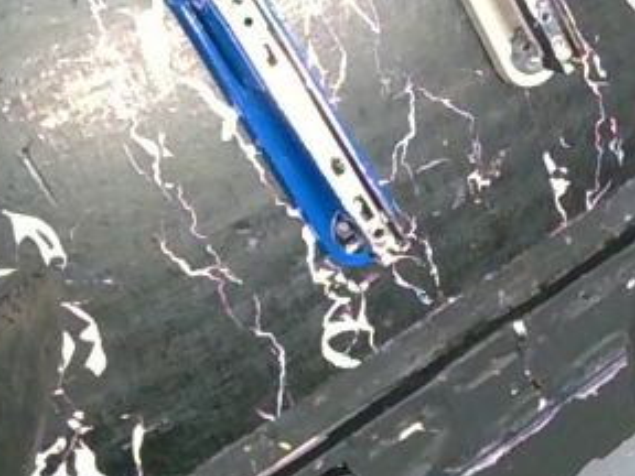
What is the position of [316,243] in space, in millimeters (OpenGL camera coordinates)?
(0, -2, -427)

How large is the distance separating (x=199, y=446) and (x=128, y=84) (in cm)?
16.8

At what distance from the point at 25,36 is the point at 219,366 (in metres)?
0.166

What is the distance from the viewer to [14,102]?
0.351m

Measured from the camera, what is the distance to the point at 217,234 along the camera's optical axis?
405mm

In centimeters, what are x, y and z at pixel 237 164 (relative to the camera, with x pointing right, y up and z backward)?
(-3.3, 3.1, -39.8)

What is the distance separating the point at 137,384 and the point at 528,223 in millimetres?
207

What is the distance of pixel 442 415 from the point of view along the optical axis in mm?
499

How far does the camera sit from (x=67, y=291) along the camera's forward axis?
1.262 ft

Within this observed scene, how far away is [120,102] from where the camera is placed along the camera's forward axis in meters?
0.368

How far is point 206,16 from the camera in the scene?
356 millimetres

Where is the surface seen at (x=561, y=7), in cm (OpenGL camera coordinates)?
(10.7, 10.1, -41.0)

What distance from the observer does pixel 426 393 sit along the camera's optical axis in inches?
19.31

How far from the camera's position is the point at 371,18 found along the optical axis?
1.324ft

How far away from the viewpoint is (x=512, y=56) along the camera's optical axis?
17.12 inches
